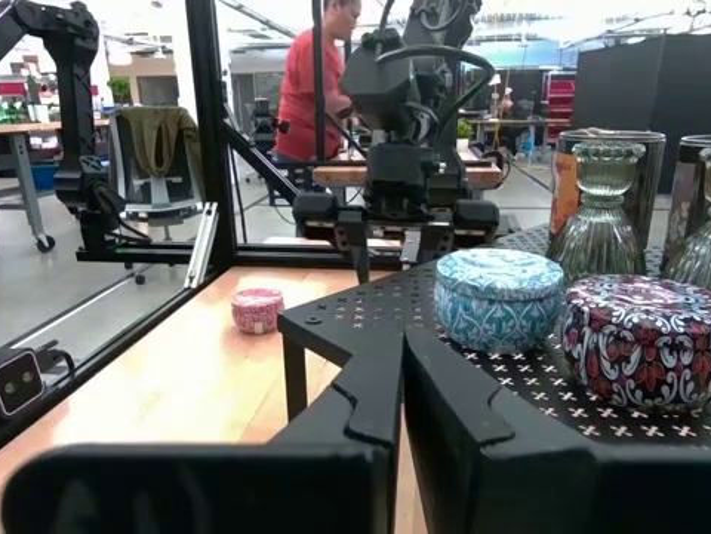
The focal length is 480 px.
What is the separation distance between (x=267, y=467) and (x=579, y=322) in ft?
0.579

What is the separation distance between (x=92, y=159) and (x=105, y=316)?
1.941 meters

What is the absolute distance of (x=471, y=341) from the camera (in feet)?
0.725

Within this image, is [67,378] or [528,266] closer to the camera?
[528,266]

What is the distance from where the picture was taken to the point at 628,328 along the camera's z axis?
0.543 ft

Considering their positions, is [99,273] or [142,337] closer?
[142,337]

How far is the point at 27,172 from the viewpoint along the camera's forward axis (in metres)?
3.328

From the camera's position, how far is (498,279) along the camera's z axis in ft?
0.708

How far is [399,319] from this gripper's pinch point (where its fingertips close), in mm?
153

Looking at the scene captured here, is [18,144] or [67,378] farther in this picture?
[18,144]

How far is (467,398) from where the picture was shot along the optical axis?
0.070 metres

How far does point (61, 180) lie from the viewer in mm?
804

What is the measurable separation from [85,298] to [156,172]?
97.7 centimetres

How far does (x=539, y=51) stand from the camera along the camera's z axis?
358.0cm

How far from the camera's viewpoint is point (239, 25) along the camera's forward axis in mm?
3827

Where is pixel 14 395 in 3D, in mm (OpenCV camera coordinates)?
(-287, 108, 399)

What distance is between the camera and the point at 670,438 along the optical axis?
16.0 centimetres

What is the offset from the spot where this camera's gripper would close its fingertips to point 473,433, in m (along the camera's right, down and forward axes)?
(0.004, 0.003, -0.047)

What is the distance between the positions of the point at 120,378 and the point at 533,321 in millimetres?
416

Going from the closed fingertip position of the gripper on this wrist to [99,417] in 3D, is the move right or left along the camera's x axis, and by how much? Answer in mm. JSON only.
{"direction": "left", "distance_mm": 234}

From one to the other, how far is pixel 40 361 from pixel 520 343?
1.405ft

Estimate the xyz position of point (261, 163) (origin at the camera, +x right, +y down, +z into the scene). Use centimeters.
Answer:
(-14.8, -16.2, 75.2)

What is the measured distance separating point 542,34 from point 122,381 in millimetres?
3943

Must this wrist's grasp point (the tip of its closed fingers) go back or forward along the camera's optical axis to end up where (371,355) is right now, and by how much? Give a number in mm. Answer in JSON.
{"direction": "back", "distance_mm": 23}

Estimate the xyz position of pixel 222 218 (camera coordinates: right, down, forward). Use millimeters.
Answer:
(-216, -79, 780)

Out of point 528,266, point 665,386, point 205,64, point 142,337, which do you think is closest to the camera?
point 665,386

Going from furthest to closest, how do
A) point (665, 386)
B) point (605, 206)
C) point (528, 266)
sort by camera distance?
point (605, 206)
point (528, 266)
point (665, 386)
